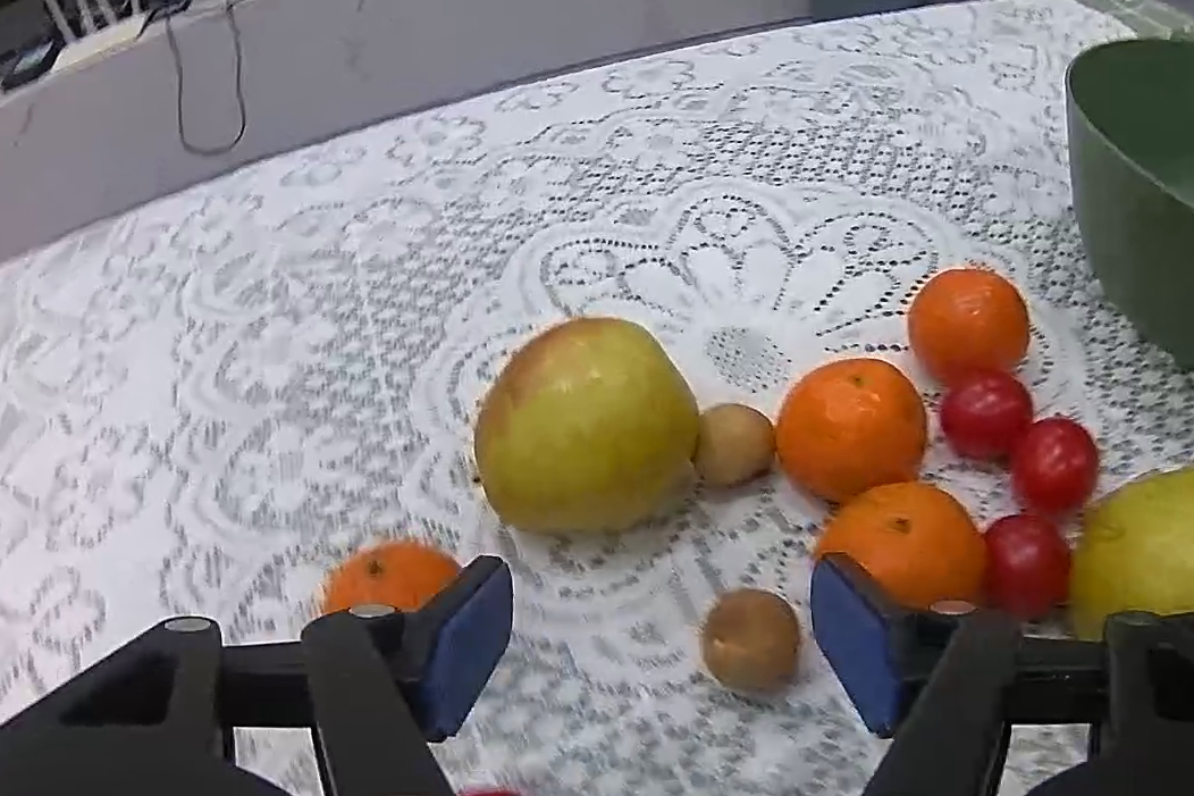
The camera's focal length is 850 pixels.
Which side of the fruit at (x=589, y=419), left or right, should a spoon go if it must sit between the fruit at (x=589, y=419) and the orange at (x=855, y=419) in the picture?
right
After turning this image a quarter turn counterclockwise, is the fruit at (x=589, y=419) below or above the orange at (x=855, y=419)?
below
